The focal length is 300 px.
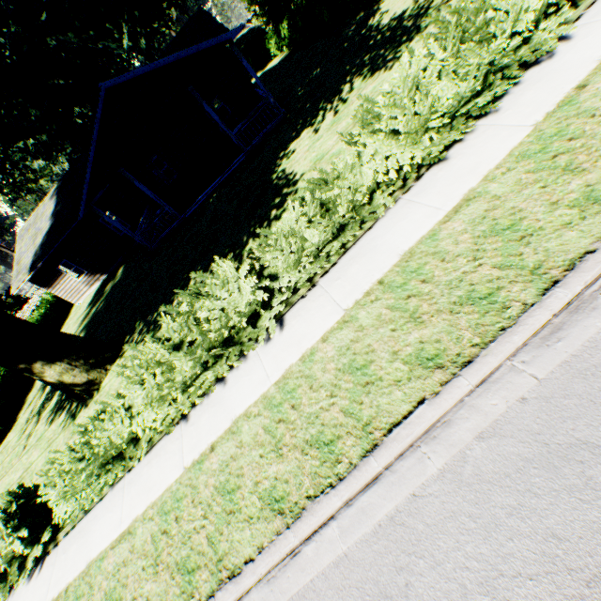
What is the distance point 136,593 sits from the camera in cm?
452

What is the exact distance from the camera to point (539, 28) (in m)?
5.24

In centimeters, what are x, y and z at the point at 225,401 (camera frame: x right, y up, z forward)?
(-140, -189, 564)

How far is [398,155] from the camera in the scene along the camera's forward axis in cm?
544

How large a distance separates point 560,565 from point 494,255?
3.05 meters

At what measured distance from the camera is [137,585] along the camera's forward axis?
181 inches

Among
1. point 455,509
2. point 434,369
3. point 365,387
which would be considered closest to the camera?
point 455,509

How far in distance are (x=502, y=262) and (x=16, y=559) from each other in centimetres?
1139

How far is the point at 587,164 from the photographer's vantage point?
371cm

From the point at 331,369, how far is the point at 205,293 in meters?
3.05

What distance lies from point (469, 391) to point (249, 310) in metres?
3.73

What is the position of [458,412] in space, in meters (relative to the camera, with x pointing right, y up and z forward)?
(1.71, -1.21, 3.25)

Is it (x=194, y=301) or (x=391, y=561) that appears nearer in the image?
(x=391, y=561)

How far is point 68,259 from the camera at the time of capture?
68.9 ft

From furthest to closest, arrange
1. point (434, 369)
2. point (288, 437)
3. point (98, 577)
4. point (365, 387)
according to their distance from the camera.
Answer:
point (98, 577) → point (288, 437) → point (365, 387) → point (434, 369)

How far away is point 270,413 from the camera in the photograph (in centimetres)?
476

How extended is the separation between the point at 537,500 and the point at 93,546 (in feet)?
24.5

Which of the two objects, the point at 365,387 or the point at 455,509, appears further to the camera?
the point at 365,387

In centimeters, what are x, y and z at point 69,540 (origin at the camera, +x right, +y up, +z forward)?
(-496, -514, 643)

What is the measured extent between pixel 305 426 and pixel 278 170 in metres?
9.54

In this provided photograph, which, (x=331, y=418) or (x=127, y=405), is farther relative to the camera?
(x=127, y=405)

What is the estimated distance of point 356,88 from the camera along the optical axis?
1056 centimetres

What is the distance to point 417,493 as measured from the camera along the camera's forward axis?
309 centimetres
